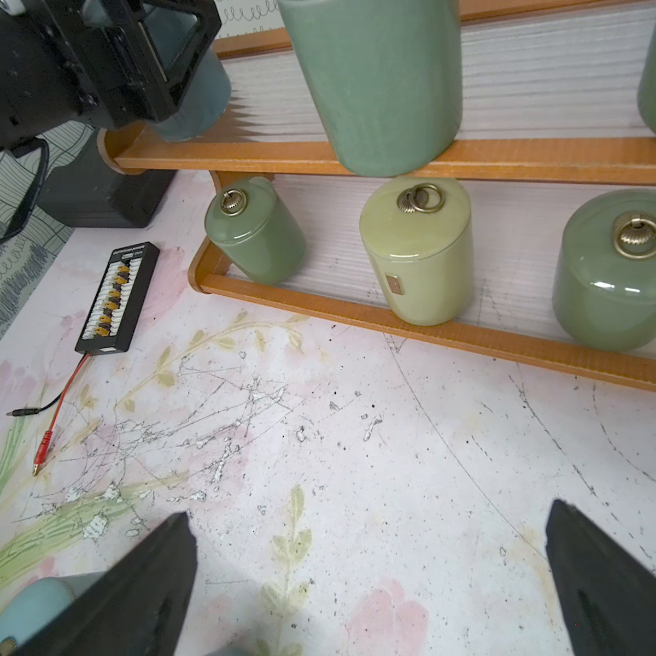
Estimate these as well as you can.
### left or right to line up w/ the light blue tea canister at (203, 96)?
left

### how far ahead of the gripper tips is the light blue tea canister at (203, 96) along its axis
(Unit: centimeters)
25.9 centimeters

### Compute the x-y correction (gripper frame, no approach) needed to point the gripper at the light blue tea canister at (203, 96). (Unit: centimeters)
12.8 centimeters to the left, 10.5 centimeters up

